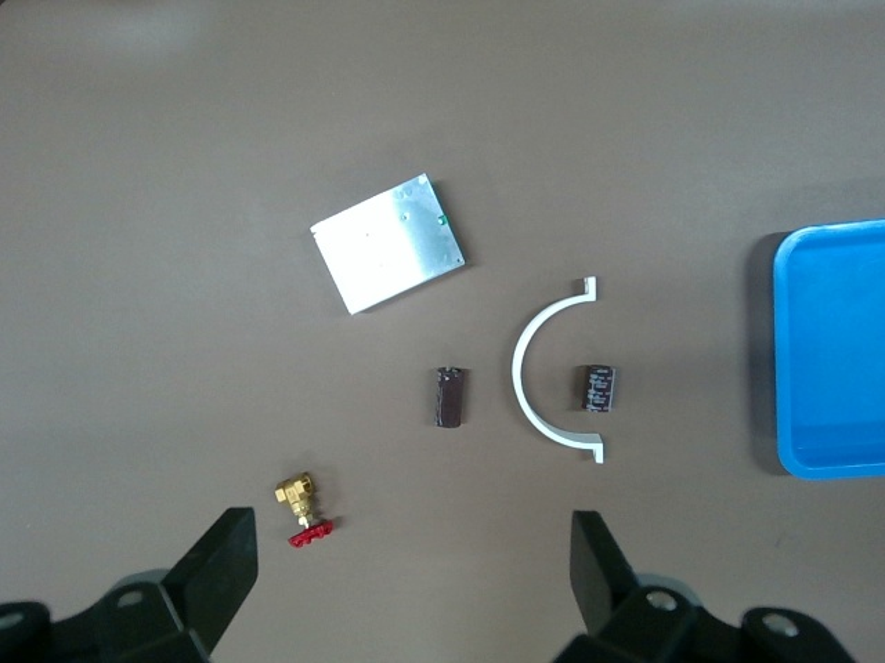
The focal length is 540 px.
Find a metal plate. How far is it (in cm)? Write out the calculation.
Pixel: (392, 242)
Opposite edges: (331, 271), (445, 218)
Size in pixels = sqrt((445 - 331)^2 + (271 - 218)^2) = 126 px
Actual size ≈ 12.8 cm
Depth = focal length * actual size / size in pixels = 540 * 12.8 / 126 = 54.9 cm
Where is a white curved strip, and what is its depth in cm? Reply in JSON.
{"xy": [578, 441], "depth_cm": 57.6}
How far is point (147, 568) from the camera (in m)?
0.645
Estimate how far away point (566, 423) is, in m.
0.595
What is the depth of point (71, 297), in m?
0.608
